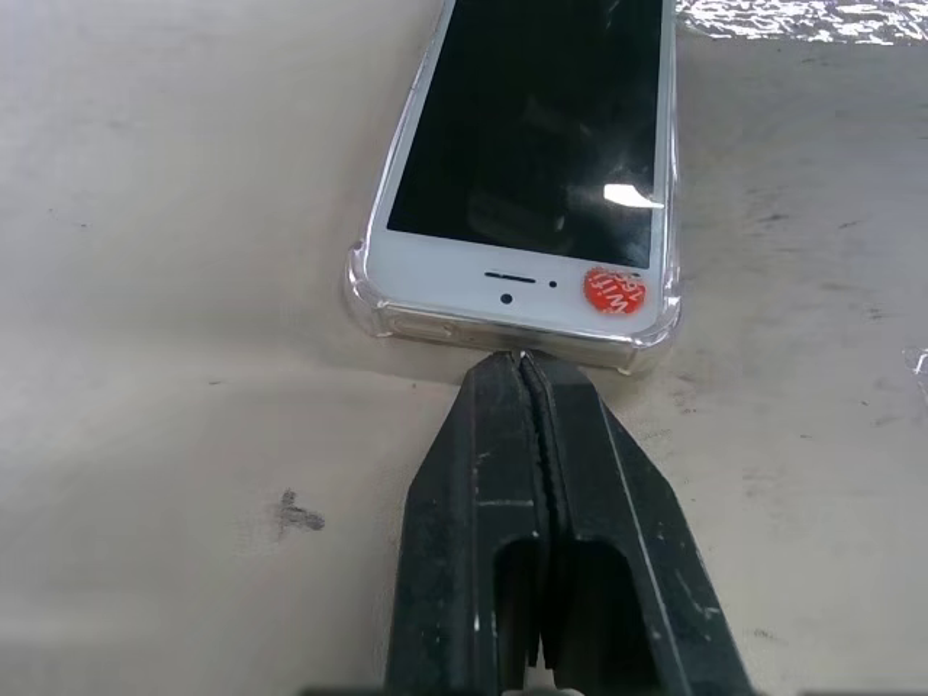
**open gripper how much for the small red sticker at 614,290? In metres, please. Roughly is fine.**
It's about 0.01m across.

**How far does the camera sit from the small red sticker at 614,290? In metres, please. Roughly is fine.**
It's 0.10m away.

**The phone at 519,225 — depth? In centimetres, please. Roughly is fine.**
Depth: 11cm.

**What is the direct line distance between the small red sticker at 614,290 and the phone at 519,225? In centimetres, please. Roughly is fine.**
About 2cm, straight-line.

